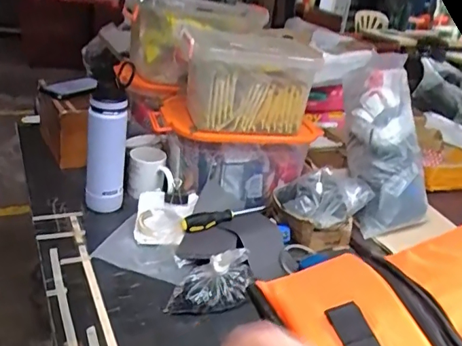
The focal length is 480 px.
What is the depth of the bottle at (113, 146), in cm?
96.0
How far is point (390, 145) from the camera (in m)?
1.03
